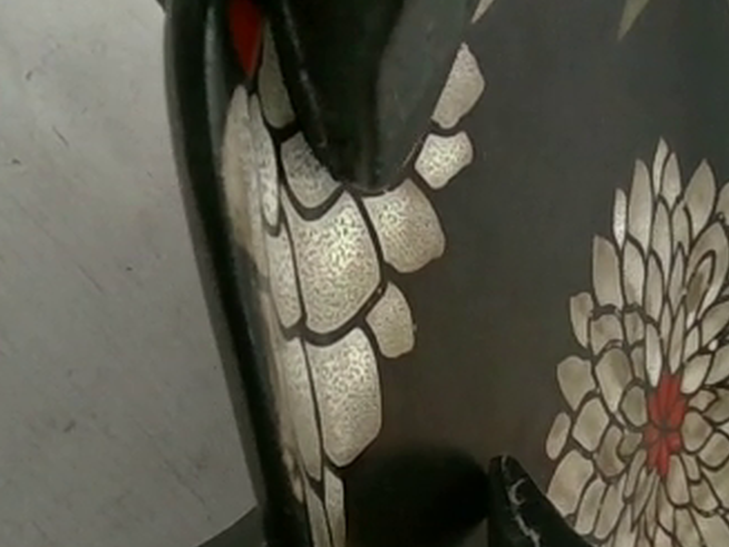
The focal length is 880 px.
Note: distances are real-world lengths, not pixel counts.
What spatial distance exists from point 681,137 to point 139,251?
0.416 ft

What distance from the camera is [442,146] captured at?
12.6 centimetres

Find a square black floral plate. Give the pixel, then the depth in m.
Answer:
(627, 233), 0.190 m

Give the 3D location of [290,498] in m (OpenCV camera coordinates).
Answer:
(-0.008, 0.024, 0.091)

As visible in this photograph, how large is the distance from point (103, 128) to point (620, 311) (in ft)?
0.381

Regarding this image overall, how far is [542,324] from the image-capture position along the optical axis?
0.159 meters

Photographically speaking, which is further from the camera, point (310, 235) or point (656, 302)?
point (656, 302)

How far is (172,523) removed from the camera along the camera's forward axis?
0.571ft

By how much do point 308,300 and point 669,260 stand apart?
0.140 meters

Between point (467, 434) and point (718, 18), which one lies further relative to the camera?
point (718, 18)

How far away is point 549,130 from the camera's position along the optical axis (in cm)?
15.8

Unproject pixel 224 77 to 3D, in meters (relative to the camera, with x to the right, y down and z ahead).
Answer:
(-0.011, -0.015, 0.071)

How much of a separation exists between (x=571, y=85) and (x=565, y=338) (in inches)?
1.85

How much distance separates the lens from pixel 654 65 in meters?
0.190

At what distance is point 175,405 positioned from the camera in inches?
7.12

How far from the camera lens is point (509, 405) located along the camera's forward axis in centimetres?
14.8

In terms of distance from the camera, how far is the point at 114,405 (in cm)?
17.5

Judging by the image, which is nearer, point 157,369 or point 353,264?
point 353,264
